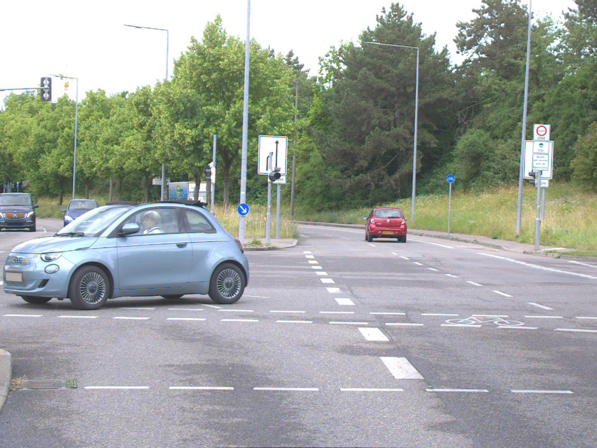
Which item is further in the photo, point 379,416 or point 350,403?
point 350,403

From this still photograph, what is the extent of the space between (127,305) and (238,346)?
16.2 ft

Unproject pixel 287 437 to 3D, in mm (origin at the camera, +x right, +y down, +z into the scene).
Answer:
(-74, 1380, 8341)

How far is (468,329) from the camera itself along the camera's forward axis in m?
15.7

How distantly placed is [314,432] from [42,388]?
2.91 meters

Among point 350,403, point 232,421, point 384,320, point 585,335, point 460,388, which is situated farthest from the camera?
point 384,320

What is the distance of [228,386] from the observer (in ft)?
34.3

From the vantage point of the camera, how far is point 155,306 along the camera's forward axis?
18692 millimetres

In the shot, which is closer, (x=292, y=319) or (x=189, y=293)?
(x=292, y=319)

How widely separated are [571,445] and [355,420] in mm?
1548

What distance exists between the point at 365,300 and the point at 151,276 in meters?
4.14

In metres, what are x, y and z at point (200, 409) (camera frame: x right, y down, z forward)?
(-0.72, 1.34, 9.31)

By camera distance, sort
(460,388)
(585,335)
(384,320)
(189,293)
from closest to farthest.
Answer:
(460,388) < (585,335) < (384,320) < (189,293)

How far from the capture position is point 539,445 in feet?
26.9

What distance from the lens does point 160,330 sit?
14.9 m

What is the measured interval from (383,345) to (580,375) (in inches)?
106

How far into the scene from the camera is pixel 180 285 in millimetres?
18441

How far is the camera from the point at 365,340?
46.4 ft

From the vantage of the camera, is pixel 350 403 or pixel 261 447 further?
pixel 350 403

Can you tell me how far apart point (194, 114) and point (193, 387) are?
51.6 metres

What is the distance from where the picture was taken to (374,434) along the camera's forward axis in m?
8.49

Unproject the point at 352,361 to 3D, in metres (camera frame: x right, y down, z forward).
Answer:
(0.52, 1.30, 12.24)

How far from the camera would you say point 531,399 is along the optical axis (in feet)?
32.7
